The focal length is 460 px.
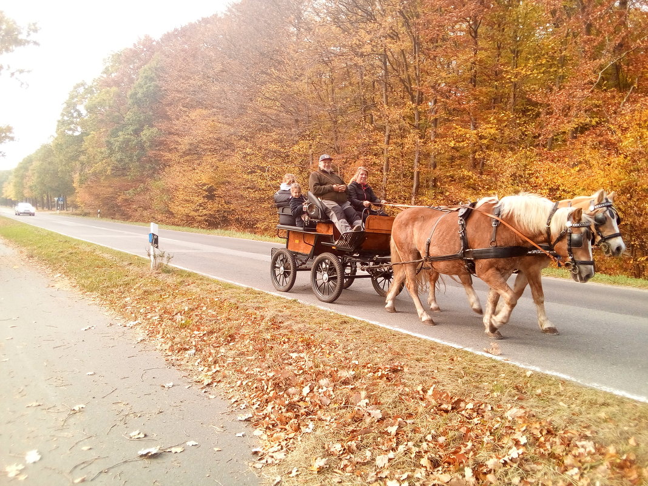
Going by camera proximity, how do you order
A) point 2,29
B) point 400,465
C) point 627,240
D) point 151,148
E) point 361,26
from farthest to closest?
point 151,148
point 2,29
point 361,26
point 627,240
point 400,465

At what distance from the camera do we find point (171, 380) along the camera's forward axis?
487 cm

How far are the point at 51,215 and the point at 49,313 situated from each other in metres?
55.9

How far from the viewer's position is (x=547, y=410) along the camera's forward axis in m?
3.62

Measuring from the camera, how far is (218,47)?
105 ft

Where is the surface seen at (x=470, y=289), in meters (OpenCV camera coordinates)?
(2.05, 0.65, 6.49)

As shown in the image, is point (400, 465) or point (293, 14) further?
point (293, 14)

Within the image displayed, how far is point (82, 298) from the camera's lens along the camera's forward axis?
8438 millimetres

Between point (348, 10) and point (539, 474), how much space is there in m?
18.7

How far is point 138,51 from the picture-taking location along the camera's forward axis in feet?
162

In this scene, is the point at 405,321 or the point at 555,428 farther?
the point at 405,321

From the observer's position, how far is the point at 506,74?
15883 millimetres

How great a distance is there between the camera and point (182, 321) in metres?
6.71

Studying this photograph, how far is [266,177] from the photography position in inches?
965

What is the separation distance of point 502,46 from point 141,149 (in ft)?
115

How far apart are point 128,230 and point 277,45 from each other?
13130 mm

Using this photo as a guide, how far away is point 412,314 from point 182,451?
4438 millimetres

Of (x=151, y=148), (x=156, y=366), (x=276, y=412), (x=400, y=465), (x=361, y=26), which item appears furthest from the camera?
(x=151, y=148)

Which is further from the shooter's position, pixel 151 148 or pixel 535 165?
pixel 151 148

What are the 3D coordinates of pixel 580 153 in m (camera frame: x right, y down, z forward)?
(7.40, -2.59, 13.37)

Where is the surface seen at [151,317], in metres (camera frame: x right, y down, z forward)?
(-2.65, 1.14, 7.12)

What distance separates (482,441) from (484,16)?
16.6 meters

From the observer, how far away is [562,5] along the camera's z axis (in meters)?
15.8
